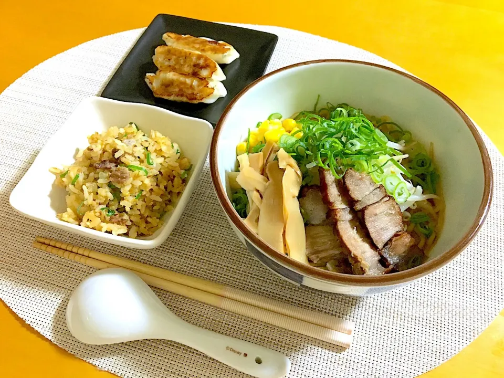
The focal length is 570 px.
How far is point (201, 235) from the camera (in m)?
0.40
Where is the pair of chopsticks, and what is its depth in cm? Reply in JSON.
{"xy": [217, 294], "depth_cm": 36.9}
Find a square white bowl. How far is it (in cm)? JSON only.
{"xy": [78, 136], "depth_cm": 43.5}
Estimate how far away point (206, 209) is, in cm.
41.6
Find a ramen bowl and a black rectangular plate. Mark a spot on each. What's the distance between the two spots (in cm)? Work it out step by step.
Ramen bowl: pixel (378, 102), depth ~ 41.3 cm
Black rectangular plate: pixel (180, 25), depth ~ 55.9 cm
Offset across the image ~ 18.8 cm
Depth offset = 55.9 - 41.3 = 14.6 cm
Straight-line distance = sqrt(offset across the image**2 + depth offset**2) = sqrt(18.8**2 + 14.6**2) = 23.8 cm
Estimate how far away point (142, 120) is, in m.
0.45
